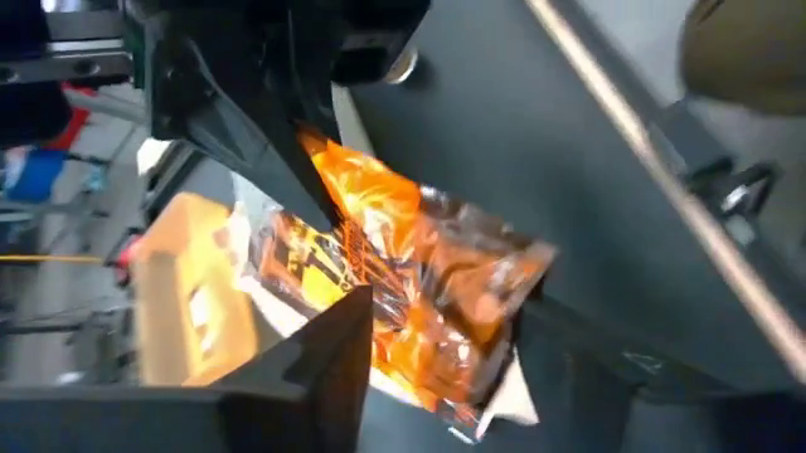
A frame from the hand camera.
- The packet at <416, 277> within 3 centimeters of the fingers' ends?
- yes
